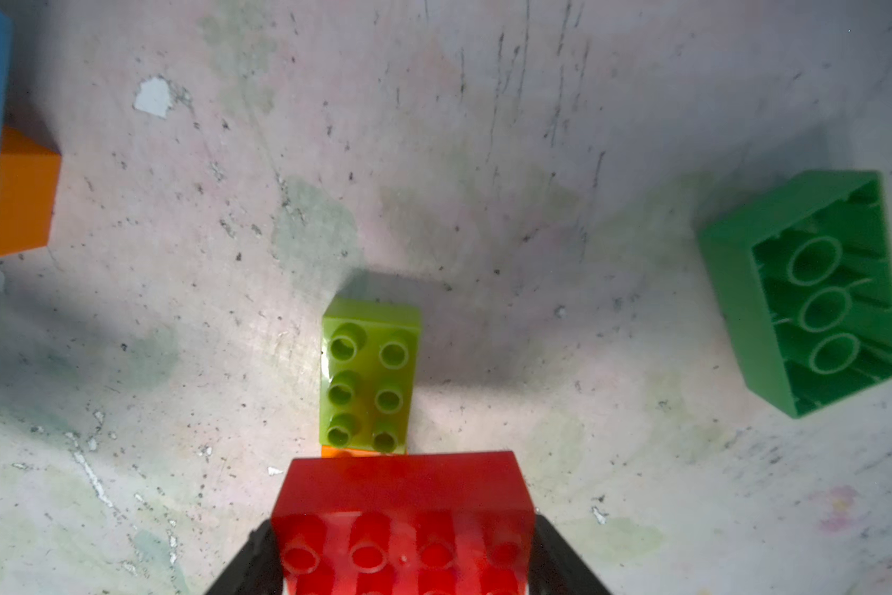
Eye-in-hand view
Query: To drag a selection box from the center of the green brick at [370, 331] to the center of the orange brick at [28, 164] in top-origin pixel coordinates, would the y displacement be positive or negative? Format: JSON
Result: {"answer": "negative"}
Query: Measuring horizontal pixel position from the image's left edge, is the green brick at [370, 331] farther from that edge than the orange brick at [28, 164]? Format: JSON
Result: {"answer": "yes"}
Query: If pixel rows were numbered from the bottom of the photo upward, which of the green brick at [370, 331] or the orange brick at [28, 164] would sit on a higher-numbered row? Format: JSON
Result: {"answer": "the orange brick"}
